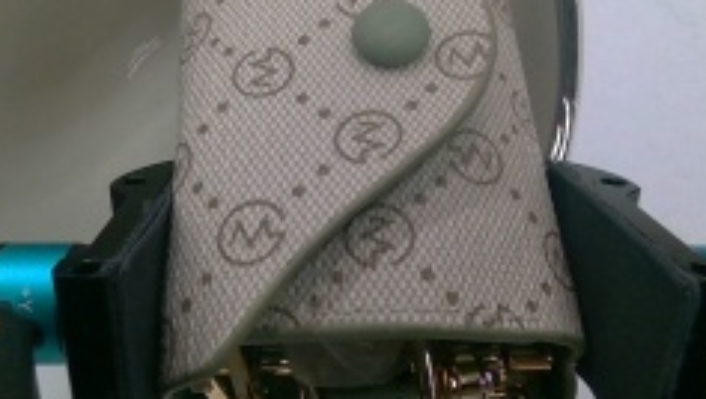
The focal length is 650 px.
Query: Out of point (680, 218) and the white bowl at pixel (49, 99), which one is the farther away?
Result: Point (680, 218)
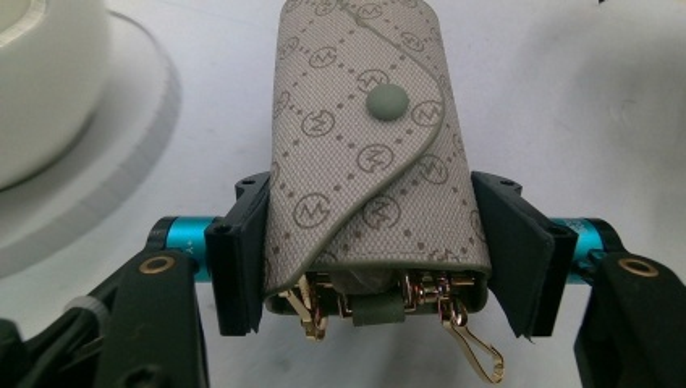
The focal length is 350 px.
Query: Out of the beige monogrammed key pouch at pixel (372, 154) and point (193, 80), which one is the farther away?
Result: Point (193, 80)
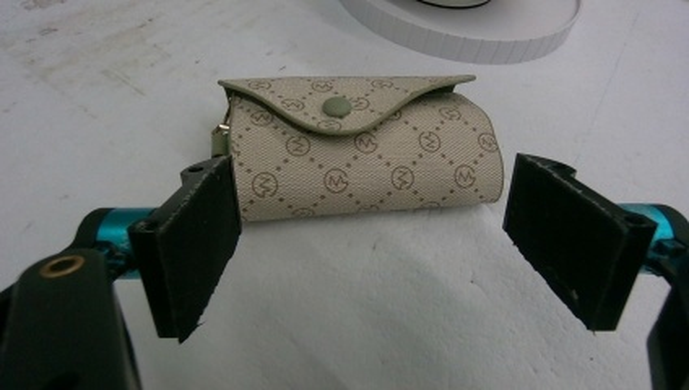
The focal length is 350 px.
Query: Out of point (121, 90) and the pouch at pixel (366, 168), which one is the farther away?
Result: Point (121, 90)
